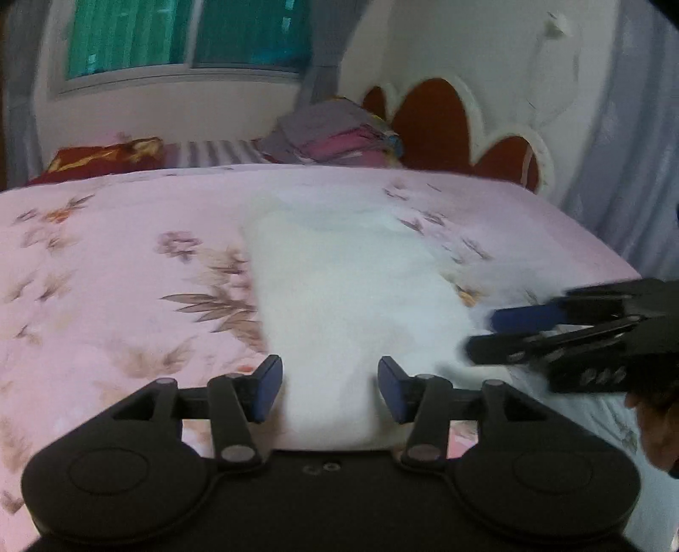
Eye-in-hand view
The distance between the lens and the red patterned pillow at (102, 159) is 36.4 inches.
Given the pink floral bedsheet at (106, 276) and the red scalloped headboard at (433, 123), the farther one from the lens is the red scalloped headboard.
Along the camera's viewing axis, pixel (201, 352) is 8.0 inches out.
The camera's distance to pixel (253, 28) comes out to 53.1 inches.
The range from the camera to pixel (604, 302) is 6.2 inches.
The front-to-back separation from pixel (513, 145) back to pixel (474, 95) is 6.3 inches.
The distance between the lens and pixel (107, 106) is 47.4 inches.
